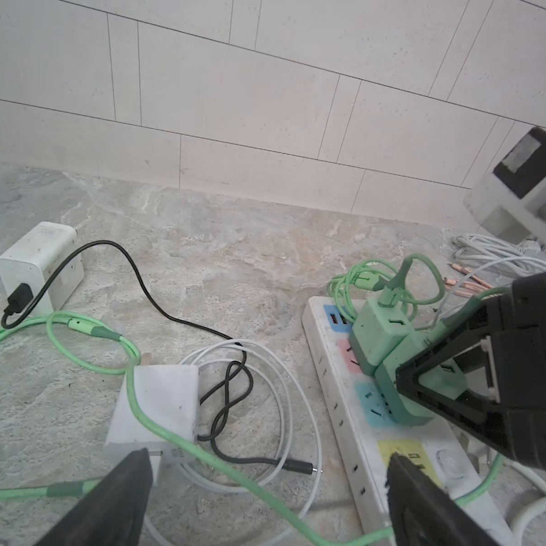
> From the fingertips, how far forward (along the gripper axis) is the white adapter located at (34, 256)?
approximately 157 millimetres
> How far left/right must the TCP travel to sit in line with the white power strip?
right: 70 millimetres
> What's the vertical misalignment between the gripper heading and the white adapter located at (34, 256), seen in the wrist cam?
up: 6 millimetres
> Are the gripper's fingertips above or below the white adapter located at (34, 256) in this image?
below
